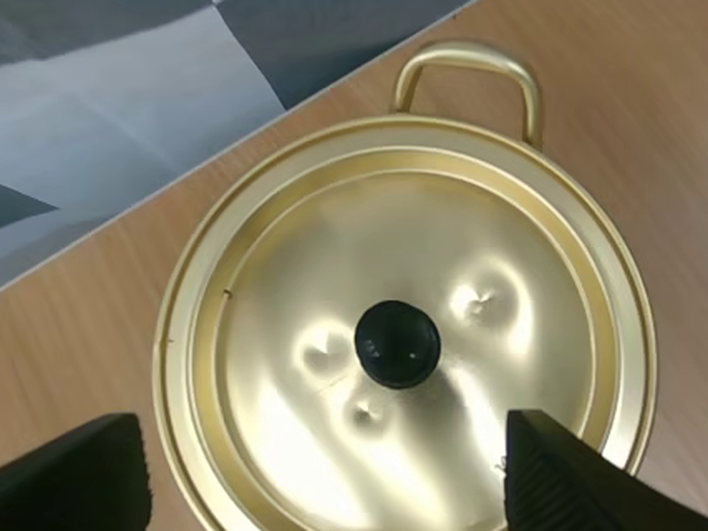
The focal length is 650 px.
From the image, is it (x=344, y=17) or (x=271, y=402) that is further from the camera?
(x=344, y=17)

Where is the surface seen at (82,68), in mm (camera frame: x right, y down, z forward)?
(-111, -81, 272)

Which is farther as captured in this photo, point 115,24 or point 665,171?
point 665,171

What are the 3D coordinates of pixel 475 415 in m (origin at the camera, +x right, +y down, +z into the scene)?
(0.041, 0.050, 0.213)

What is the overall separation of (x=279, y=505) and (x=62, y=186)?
245 millimetres

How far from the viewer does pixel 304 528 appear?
22.1cm

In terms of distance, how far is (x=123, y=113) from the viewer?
1.040 ft

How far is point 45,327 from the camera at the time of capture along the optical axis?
0.324 m

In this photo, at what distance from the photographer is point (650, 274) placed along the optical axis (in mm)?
278

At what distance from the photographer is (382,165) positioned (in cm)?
23.9

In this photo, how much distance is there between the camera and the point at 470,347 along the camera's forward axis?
217mm

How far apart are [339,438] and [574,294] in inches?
3.73

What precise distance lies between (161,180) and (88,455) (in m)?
0.323

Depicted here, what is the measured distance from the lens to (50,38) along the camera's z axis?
0.250 m

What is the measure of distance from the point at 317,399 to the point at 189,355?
1.93 inches

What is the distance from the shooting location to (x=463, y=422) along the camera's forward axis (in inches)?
8.38

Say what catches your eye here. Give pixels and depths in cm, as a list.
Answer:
- knob (395, 345): 19.2 cm
- lid (335, 425): 22.1 cm

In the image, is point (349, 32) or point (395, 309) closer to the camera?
point (395, 309)
